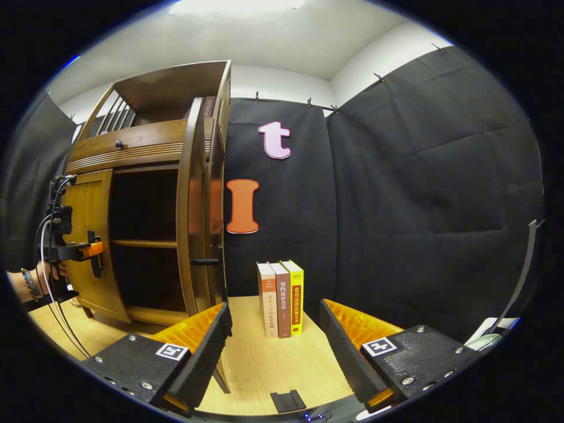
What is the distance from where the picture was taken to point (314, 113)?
42.94 inches

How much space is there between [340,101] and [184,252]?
2.159 metres

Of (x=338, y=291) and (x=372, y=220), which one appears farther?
(x=338, y=291)

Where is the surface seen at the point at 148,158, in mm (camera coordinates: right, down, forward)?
(-329, -154, 366)

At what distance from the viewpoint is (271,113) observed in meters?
1.007

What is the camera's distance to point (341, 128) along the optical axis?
1.041 m

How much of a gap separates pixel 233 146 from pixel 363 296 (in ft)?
3.538

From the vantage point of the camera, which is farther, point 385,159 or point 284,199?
point 284,199

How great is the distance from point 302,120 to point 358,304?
1226mm

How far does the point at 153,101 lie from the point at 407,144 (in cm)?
117.1

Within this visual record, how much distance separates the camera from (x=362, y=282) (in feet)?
2.562

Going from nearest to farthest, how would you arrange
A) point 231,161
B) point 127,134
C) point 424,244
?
point 127,134, point 424,244, point 231,161

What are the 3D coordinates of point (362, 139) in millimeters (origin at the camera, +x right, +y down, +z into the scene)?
(429, -429, 862)

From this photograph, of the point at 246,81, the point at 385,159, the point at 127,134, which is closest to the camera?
the point at 127,134

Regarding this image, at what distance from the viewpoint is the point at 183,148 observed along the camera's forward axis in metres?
0.162

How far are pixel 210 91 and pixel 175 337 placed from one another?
3.018ft

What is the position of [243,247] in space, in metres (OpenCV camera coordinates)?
(-0.189, 0.203, 0.900)

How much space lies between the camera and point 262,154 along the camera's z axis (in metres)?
0.962

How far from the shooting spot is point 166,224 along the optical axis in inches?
25.89

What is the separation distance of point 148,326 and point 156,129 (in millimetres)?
626

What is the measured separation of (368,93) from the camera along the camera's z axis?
770mm

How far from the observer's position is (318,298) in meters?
0.936
